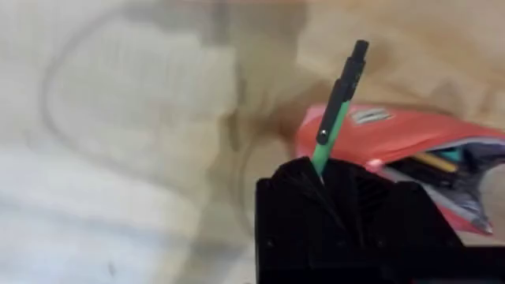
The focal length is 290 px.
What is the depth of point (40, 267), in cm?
31.7
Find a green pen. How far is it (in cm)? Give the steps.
Pixel: (346, 84)
Opposite edges: (328, 103), (347, 110)
Apparent span = √((347 - 328)² + (110 - 103)²) = 20 px
True span ≈ 1.3 cm
Depth = focal length × true span / apparent span = 290 × 1.3 / 20 = 18.9 cm
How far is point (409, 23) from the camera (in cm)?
30.0
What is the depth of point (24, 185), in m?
0.29
